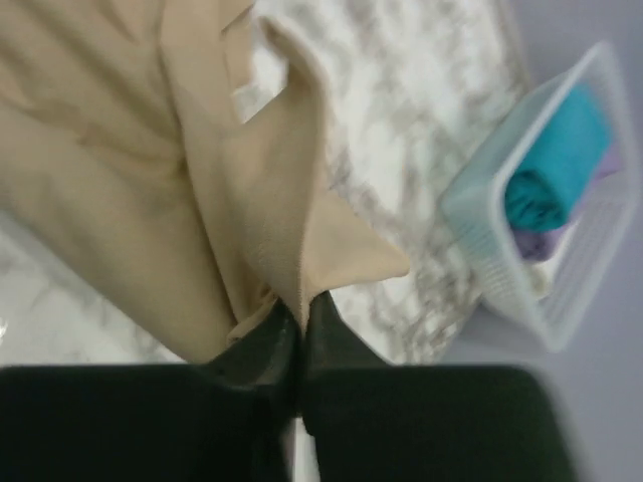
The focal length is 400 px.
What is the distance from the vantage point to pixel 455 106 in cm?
52.9

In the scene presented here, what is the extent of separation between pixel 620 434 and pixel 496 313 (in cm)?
21.2

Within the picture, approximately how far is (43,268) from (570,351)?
0.566 metres

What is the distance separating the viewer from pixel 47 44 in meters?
0.253

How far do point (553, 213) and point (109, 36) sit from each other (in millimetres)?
437

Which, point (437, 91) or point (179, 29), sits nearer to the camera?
point (179, 29)

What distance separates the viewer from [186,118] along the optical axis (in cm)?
28.1

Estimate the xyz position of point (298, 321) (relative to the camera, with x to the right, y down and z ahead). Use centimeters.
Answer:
(-0.7, 2.2, 11.1)

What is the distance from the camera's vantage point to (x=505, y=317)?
576 millimetres

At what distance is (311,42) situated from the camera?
39.2 cm

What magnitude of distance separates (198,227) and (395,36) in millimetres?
334

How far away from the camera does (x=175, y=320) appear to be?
10.94 inches

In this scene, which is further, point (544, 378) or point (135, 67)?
point (544, 378)

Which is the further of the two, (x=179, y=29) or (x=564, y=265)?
(x=564, y=265)

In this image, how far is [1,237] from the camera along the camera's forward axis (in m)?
0.258

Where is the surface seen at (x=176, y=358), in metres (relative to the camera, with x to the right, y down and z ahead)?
(-0.121, 0.095, 0.322)

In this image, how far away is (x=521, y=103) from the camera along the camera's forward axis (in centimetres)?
56.9
